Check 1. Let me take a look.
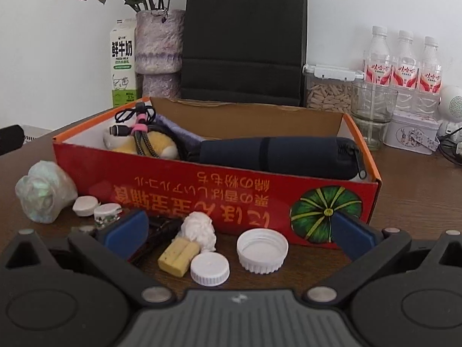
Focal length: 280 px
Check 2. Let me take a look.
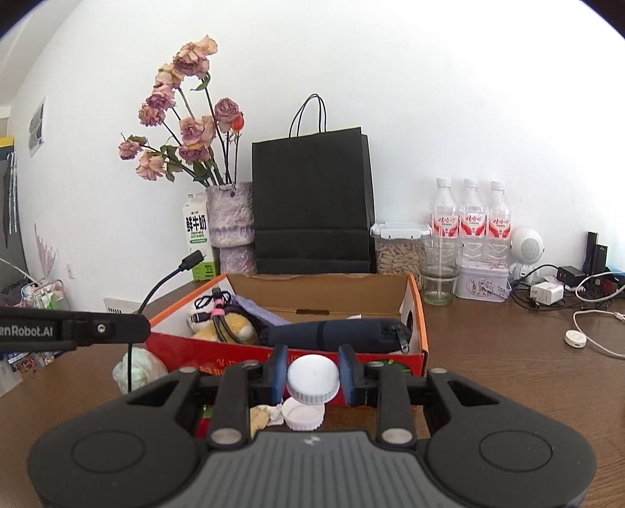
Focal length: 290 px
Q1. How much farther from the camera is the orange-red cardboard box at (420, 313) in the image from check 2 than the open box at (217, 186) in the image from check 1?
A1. 80 millimeters

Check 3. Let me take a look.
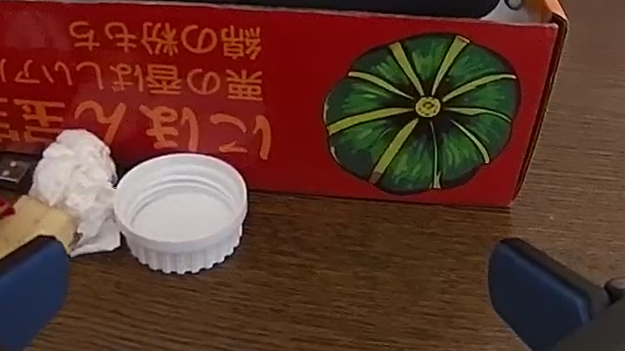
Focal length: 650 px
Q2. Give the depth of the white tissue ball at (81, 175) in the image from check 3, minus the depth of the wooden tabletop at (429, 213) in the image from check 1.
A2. -82 millimeters

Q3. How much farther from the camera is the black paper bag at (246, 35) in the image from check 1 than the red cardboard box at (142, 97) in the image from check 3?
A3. 326 millimeters

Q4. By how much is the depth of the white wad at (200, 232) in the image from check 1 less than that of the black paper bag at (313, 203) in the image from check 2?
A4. 356 millimeters

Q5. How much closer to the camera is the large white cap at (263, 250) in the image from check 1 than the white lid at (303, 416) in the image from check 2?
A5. 41 millimeters

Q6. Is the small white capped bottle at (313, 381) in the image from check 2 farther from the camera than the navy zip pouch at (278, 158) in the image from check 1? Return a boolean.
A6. False

